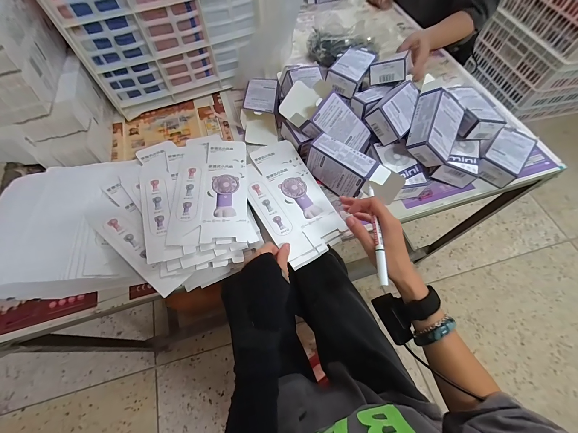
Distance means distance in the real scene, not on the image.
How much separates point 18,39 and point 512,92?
227.9cm

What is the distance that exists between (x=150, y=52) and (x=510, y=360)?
1576mm

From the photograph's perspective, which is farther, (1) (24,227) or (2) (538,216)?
(2) (538,216)

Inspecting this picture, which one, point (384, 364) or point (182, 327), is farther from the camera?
point (182, 327)

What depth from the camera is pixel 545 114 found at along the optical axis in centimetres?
168.5

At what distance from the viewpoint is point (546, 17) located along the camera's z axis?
1.426 meters

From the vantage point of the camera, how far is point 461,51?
3.303ft

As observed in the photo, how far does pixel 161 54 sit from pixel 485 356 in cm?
149.7

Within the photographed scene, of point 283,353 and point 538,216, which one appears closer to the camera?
point 283,353

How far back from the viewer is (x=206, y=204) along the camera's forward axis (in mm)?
459

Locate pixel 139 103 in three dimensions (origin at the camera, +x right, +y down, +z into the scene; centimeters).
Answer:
(-36.8, -27.8, 62.3)

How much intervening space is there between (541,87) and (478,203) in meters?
0.858

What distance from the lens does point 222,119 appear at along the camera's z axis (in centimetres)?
65.0

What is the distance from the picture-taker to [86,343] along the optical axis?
0.643 metres

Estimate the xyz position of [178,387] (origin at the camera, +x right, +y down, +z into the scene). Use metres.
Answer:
(-0.423, 0.656, 0.973)

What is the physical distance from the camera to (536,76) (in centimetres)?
147.6

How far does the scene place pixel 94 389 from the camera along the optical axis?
0.961m

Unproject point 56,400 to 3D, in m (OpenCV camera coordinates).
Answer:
(-0.875, 0.691, 0.954)

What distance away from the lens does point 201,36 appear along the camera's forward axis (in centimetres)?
55.7

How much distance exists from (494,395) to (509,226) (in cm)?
139.4

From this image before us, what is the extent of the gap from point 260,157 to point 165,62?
12.32 inches

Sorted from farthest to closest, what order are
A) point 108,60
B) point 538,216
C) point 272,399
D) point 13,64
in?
point 538,216, point 108,60, point 13,64, point 272,399

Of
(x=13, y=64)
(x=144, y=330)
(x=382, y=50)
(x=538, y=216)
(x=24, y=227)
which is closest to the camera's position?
(x=13, y=64)
